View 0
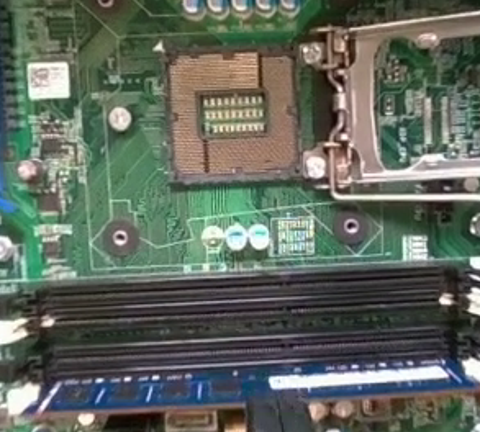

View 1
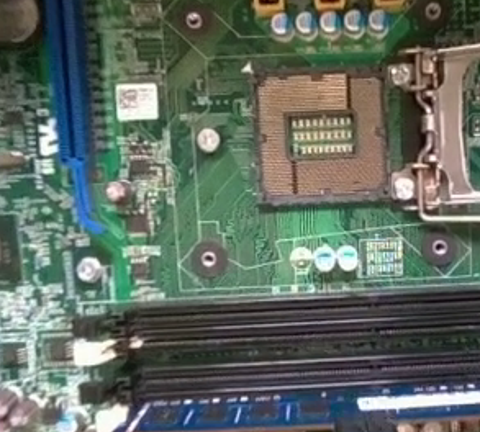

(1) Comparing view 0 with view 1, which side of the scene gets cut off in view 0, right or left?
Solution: Left.
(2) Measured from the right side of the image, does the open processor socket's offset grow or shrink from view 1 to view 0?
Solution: Grow.
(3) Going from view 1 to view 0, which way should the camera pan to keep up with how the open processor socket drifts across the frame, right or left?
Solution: Left.
